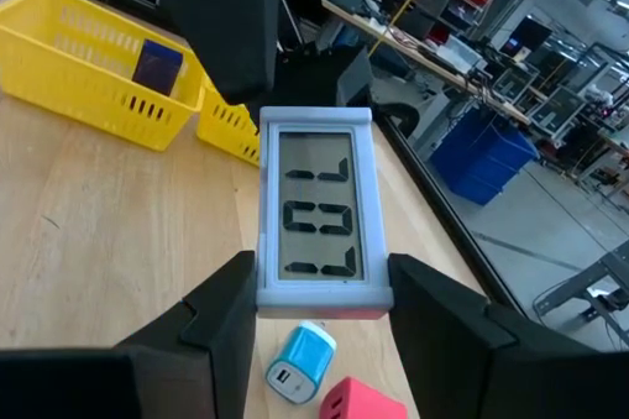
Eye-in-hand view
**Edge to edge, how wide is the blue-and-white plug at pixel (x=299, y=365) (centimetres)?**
~2.7 cm

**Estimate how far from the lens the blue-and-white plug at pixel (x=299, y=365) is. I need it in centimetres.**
~22.0 cm

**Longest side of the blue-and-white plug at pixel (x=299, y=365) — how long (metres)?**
~0.043 m

